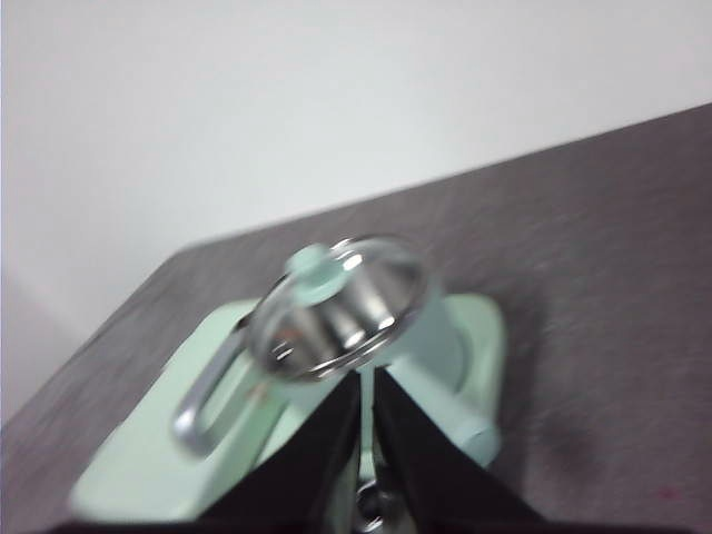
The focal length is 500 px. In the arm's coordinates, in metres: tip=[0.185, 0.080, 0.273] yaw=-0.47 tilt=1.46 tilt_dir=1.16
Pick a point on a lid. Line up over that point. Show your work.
Lid: at (339, 306)
Going straight down, the gripper lands: below the image
Offset right in the image ≈ -0.079 m
Offset up in the image ≈ 0.242 m
Image right, in the arm's axes = (cos(yaw), sin(yaw)) = (cos(-0.47), sin(-0.47)) = (0.892, -0.453)
Image up, in the arm's axes = (-sin(yaw), cos(yaw)) = (0.453, 0.892)
Move = offset right · image right + offset up · image up = -0.079 · (0.892, -0.453) + 0.242 · (0.453, 0.892) = (0.039, 0.252) m
New position = tip + move = (0.185, 0.080) + (0.039, 0.252) = (0.224, 0.332) m
Length of the move = √(0.039² + 0.252²) = 0.255 m
Lined up before the move (within 0.02 m)? 0.255 ≥ 0.02, so no
